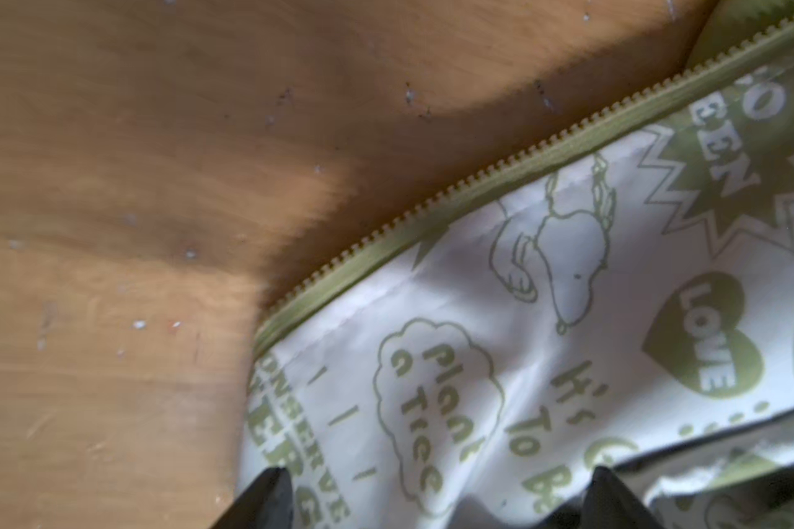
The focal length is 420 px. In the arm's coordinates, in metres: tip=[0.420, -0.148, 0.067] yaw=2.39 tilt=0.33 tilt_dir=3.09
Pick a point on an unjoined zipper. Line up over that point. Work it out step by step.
Unjoined zipper: pixel (560, 144)
Where the gripper would land: (404, 419)
Offset right in the image ≈ 0.054 m
Offset up in the image ≈ 0.071 m
Image right, in the arm's axes = (cos(yaw), sin(yaw)) = (cos(2.39), sin(2.39)) = (-0.731, 0.683)
Image up, in the arm's axes = (-sin(yaw), cos(yaw)) = (-0.683, -0.731)
Move = offset right × image right + offset up × image up = 0.054 × (-0.731, 0.683) + 0.071 × (-0.683, -0.731) = (-0.088, -0.015) m
New position = tip + move = (0.420, -0.148) + (-0.088, -0.015) = (0.332, -0.163) m
Distance to move = √((-0.088)² + (-0.015)²) = 0.089 m
Lined up before moving (within 0.02 m)? 0.089 ≥ 0.02, so no
